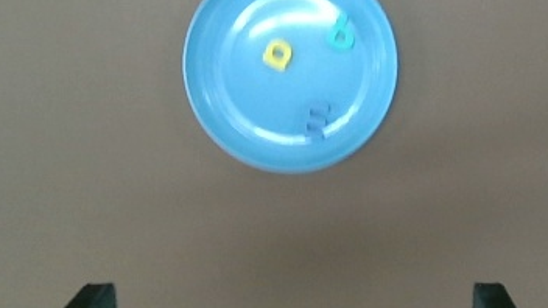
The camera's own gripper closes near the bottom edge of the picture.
Looking through the gripper camera, what's the vertical distance between the gripper's aim line and the blue plate located at (290, 63) (cm)? Answer: Up by 3 cm.
Would a 90 cm advance of the TCP along its approach vector fall short of the blue plate located at (290, 63)? (yes/no) Answer: No.
Lateral offset, tool tip to the blue plate located at (290, 63) (cm)? Answer: Left by 3 cm.
